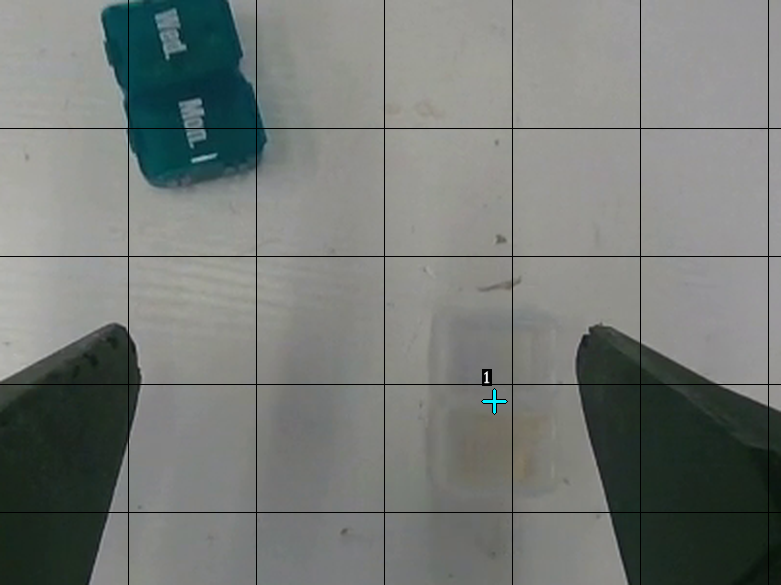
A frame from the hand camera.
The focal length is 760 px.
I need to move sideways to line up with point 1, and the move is 2 inches to the right.
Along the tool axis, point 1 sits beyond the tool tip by 2 inches.
